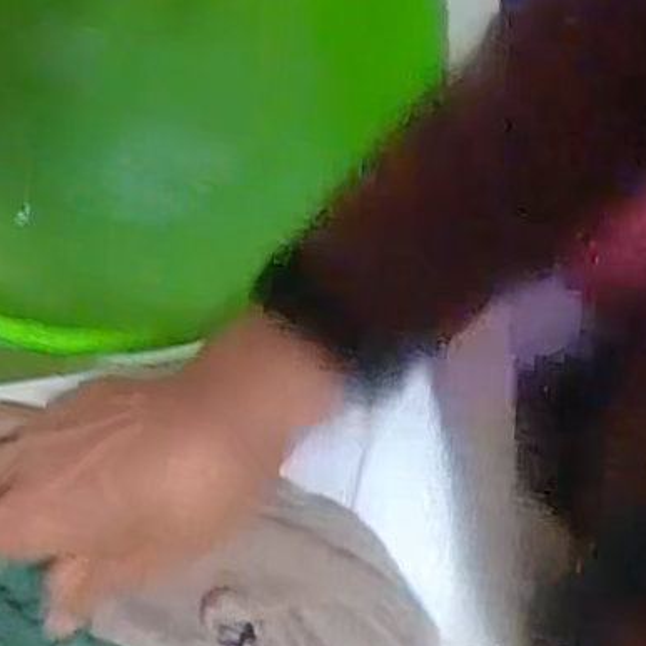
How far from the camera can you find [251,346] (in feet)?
1.300

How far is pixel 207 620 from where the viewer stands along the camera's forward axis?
0.476m

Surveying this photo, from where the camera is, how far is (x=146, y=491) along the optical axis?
392 mm

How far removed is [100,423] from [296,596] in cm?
11.8

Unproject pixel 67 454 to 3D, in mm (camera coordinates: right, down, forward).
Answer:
(-98, 50, 405)

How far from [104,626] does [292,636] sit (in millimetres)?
82

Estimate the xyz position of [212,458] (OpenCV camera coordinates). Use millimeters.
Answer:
(-41, 49, 394)

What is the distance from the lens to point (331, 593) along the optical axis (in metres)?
0.461

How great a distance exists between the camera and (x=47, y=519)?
396 mm

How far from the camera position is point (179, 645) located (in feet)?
1.537

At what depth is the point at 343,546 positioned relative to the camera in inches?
18.84

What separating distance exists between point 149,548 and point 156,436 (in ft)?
0.136

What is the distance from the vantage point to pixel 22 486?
40.7cm

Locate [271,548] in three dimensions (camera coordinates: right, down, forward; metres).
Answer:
(-0.023, 0.096, 0.463)

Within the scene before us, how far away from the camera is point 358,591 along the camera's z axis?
466 mm
